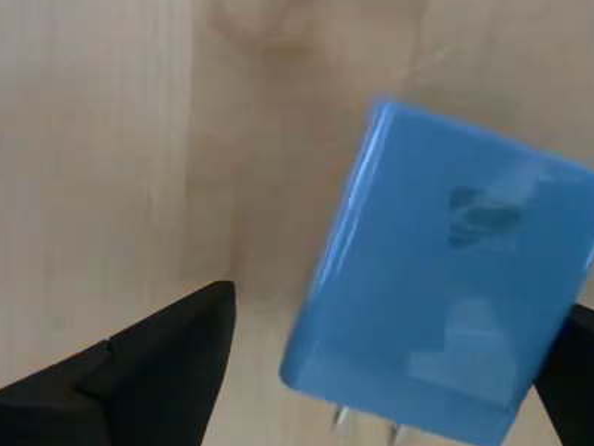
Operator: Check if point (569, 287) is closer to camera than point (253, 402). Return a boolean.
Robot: True
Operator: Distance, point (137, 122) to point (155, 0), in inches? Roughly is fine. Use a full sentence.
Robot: The distance from point (137, 122) to point (155, 0) is 1 inch.
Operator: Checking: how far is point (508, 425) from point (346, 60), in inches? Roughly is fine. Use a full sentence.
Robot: The actual distance between point (508, 425) and point (346, 60) is close to 3 inches.
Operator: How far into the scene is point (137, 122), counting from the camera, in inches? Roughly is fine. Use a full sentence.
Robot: The depth of point (137, 122) is 4 inches.
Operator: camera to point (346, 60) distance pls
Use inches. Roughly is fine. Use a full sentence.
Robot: The z-distance from the camera to point (346, 60) is 4 inches.
